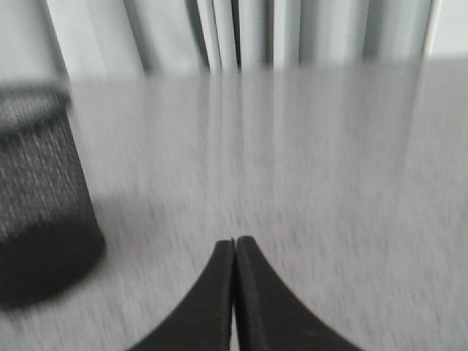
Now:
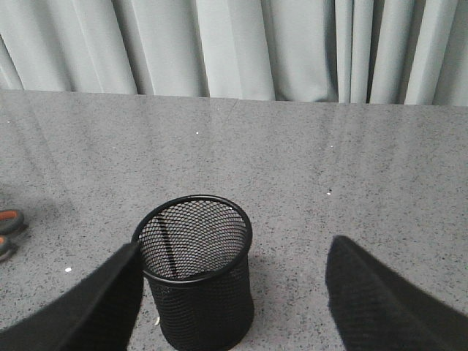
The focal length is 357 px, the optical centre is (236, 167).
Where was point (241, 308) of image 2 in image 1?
[75, 227]
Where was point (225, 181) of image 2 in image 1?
[80, 140]
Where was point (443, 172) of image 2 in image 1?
[311, 104]
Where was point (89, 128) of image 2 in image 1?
out of view
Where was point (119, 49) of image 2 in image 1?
out of view
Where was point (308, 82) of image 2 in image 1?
[179, 56]
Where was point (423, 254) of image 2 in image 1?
[299, 162]
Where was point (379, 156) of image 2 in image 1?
[252, 102]
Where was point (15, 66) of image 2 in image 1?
out of view
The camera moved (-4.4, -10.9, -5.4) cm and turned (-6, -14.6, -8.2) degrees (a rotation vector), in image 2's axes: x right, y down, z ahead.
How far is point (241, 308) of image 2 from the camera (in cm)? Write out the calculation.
In image 1: (75, 227)
Lens distortion: small
Corrected for the turn = (75, 227) rotated by (6, 14.6, 8.2) degrees = (172, 171)
Shift in y = 171 - 308 = -137 px
Pixels from centre = 171 - 167 = 4 px
Depth = (focal length * move down - pixels from centre * move ahead) / shift = (357 * (-10.9) - 4 * (-5.4)) / (-137) = (-3891.3 - (-21.6)) / (-137) = -3869.7 / (-137) = 28.2 cm
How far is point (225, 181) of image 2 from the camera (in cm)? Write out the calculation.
In image 1: (80, 140)
Lens distortion: small
Corrected for the turn = (80, 140) rotated by (6, 14.6, 8.2) degrees = (185, 91)
Shift in y = 91 - 181 = -90 px
Pixels from centre = 91 - 167 = -76 px
Depth = (focal length * move down - pixels from centre * move ahead) / shift = (357 * (-10.9) - (-76) * (-5.4)) / (-90) = (-3891.3 - 410.4) / (-90) = -4301.7 / (-90) = 47.8 cm
